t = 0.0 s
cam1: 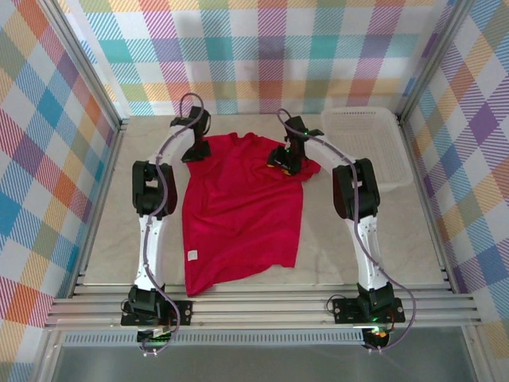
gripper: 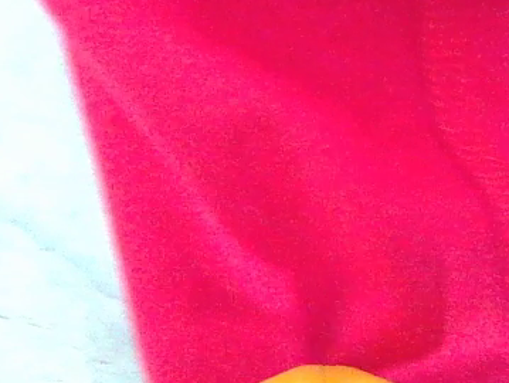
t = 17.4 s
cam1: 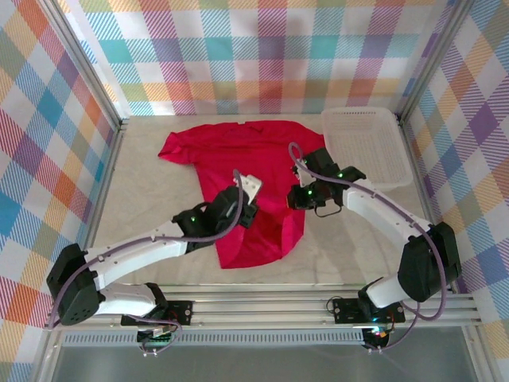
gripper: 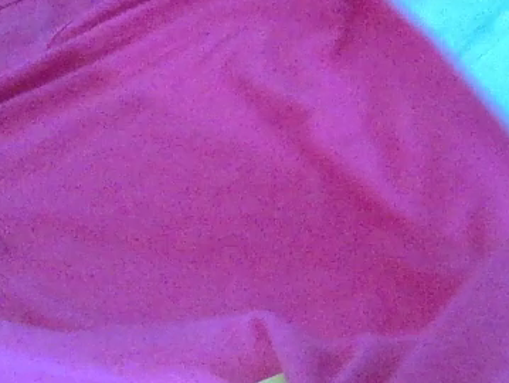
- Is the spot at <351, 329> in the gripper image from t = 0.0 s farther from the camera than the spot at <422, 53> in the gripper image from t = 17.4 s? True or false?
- False.
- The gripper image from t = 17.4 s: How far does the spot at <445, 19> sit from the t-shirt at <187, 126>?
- 0.194 meters.
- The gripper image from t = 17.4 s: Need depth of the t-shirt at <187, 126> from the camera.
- 0.373 meters.
